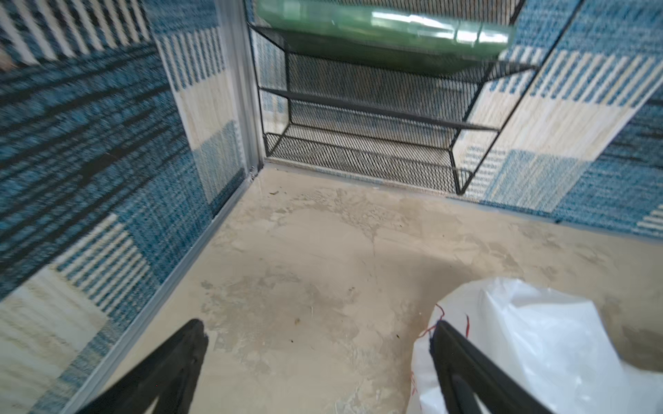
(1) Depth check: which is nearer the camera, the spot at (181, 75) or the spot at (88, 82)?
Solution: spot at (88, 82)
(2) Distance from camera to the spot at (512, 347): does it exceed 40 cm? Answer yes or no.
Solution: no
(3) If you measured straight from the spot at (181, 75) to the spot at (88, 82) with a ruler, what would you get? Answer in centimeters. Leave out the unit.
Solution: 12.1
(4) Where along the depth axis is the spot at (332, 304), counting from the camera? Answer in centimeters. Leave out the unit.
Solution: 30.1
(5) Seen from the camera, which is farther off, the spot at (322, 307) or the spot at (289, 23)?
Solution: spot at (322, 307)
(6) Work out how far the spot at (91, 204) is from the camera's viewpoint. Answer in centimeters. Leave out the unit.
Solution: 24.6
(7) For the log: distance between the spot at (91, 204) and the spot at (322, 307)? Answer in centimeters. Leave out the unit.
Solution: 28.1
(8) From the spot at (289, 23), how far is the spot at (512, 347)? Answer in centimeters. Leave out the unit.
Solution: 33.8
